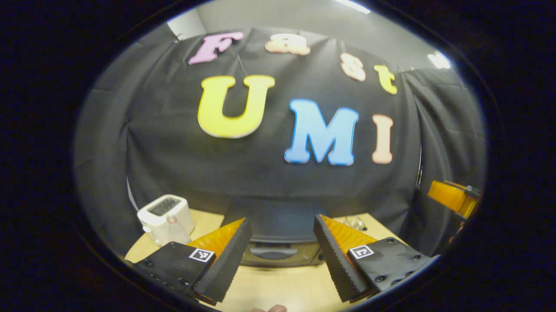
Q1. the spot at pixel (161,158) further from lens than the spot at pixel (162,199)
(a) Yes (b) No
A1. (a) Yes

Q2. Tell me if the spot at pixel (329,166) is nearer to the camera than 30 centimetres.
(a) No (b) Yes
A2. (a) No

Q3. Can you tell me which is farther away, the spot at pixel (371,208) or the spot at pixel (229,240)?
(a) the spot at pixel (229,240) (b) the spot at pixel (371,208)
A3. (b) the spot at pixel (371,208)

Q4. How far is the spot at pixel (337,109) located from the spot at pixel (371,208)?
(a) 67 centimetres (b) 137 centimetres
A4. (a) 67 centimetres

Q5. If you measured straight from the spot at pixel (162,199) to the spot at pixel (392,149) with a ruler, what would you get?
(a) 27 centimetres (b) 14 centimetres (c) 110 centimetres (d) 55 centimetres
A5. (c) 110 centimetres

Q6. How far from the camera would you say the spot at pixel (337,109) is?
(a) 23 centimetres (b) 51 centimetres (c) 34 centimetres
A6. (b) 51 centimetres

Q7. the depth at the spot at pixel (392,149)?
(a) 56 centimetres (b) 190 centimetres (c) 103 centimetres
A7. (a) 56 centimetres

